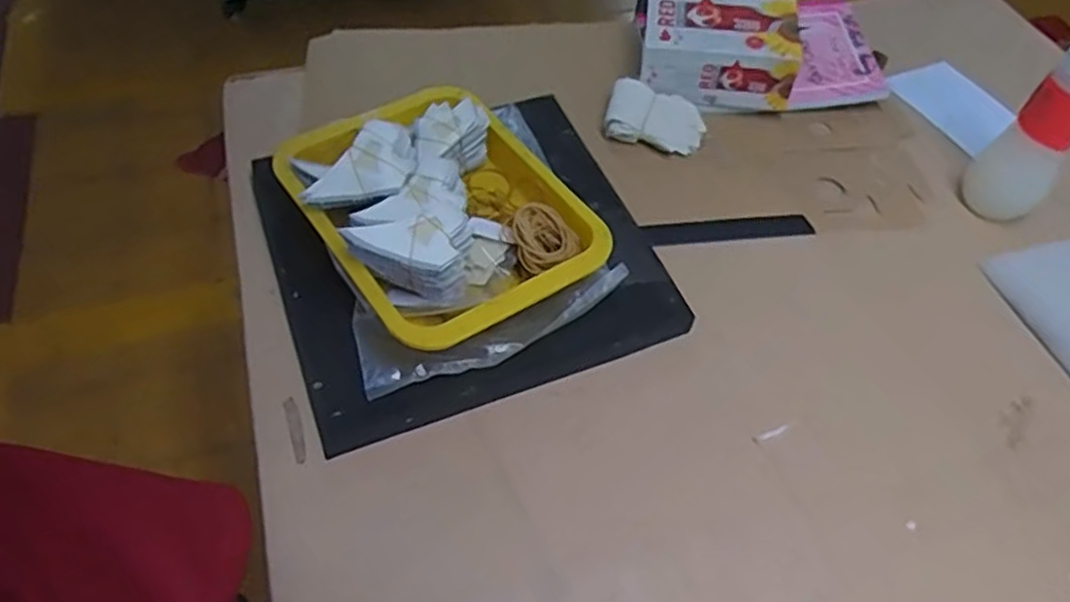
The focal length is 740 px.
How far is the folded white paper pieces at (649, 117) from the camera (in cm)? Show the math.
Endpoints: (607, 103), (704, 136)
Physical size ~ 10.4 cm
Size in the image = sqrt((704 - 607)**2 + (136 - 103)**2) = 102 px
Distance from the camera = focal length * physical size / size in the image = 740 * 10.4 / 102 = 75.5 cm
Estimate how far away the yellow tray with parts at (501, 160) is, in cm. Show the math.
Endpoints: (373, 108), (521, 312)
Physical size ~ 20.8 cm
Size in the image = sqrt((521 - 373)**2 + (312 - 108)**2) = 252 px
Distance from the camera = focal length * physical size / size in the image = 740 * 20.8 / 252 = 61.1 cm
